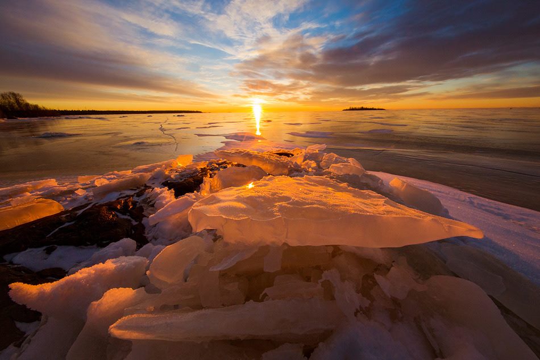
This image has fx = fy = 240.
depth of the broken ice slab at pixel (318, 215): 0.803 m
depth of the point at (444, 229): 0.698 m
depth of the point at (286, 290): 0.719 m
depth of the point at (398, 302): 0.721 m
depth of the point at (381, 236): 0.716 m
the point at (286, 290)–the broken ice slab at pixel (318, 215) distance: 0.257 m
